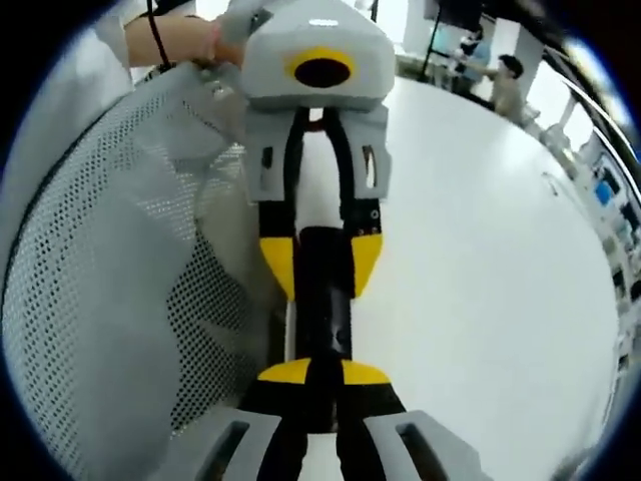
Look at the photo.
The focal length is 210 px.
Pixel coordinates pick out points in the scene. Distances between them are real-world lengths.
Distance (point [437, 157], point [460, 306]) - 21.5 cm.
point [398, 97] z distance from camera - 36.2 cm.
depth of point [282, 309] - 15.6 cm.
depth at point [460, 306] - 15.6 cm.
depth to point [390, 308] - 15.7 cm.
